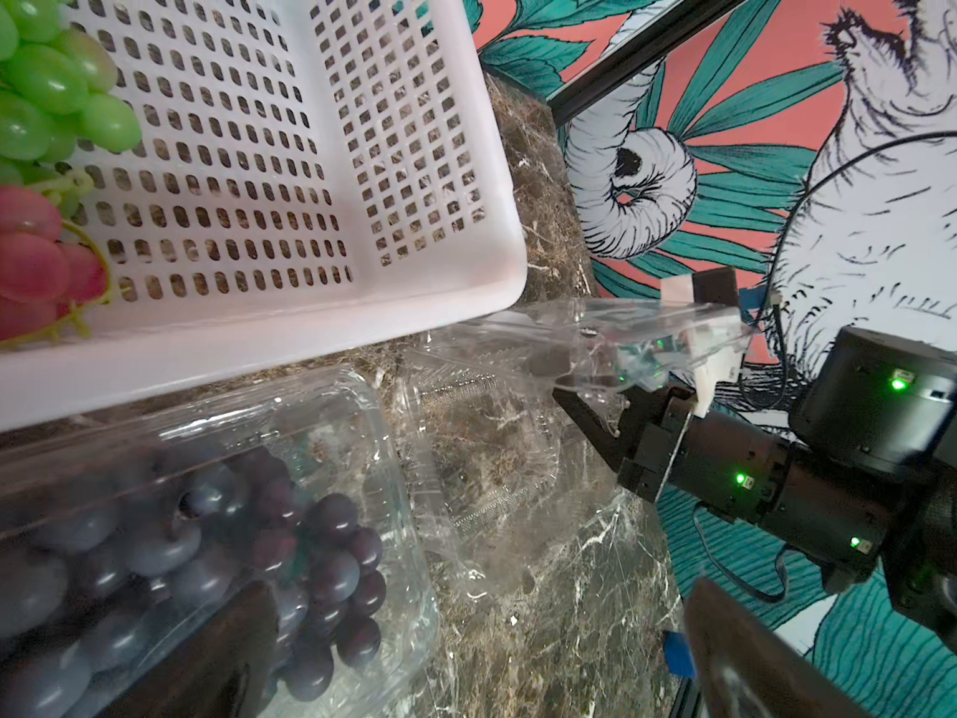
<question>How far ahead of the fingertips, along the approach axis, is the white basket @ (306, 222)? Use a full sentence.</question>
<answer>The approach depth from the fingertips to the white basket @ (306, 222) is about 206mm.</answer>
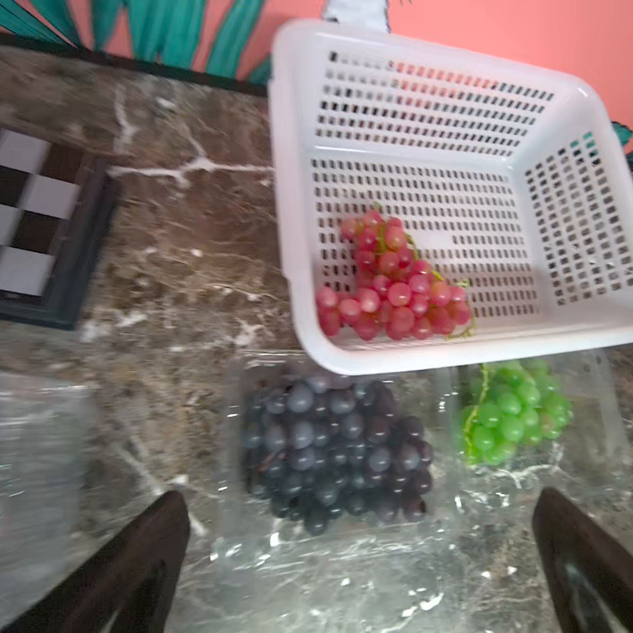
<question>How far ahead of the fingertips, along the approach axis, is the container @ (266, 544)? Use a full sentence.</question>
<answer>The approach depth from the fingertips to the container @ (266, 544) is about 106mm.</answer>
